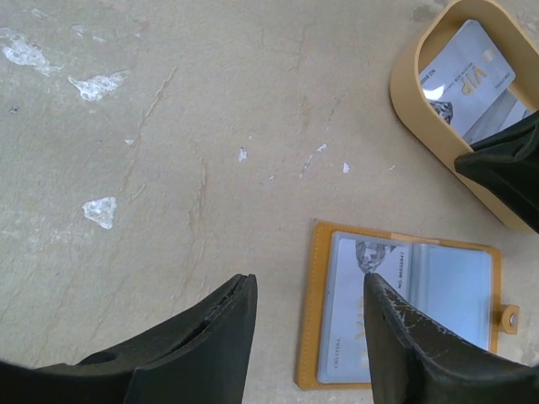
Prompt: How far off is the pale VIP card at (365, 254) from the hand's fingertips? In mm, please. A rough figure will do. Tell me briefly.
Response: About 118 mm.

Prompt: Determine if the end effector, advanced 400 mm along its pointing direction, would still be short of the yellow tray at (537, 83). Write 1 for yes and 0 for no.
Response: 0

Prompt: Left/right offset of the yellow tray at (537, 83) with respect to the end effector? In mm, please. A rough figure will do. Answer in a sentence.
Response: It comes to 171 mm right.

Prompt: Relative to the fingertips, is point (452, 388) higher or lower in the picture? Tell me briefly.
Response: Point (452, 388) is lower in the picture.

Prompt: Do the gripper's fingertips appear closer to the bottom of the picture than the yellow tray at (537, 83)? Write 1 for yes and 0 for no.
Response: 1.

